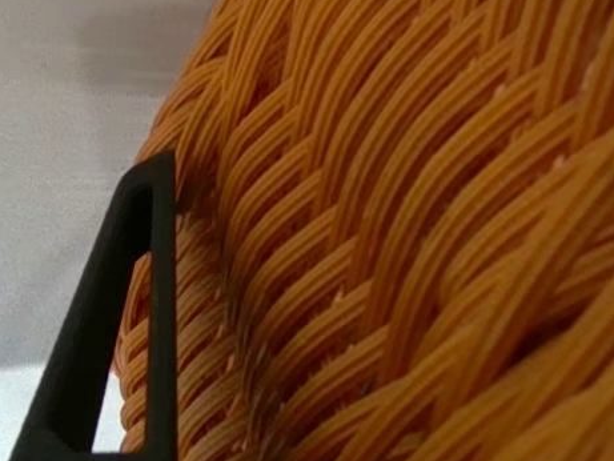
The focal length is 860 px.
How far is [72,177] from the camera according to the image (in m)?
0.175

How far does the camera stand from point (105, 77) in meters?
0.159

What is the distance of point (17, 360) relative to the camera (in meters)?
0.218

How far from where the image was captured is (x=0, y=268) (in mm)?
186

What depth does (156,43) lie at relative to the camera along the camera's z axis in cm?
15.8

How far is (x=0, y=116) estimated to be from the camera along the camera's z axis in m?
0.154

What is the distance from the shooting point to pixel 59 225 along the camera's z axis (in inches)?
7.26

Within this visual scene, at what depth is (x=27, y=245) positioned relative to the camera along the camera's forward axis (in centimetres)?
18.5

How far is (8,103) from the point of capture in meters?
0.152
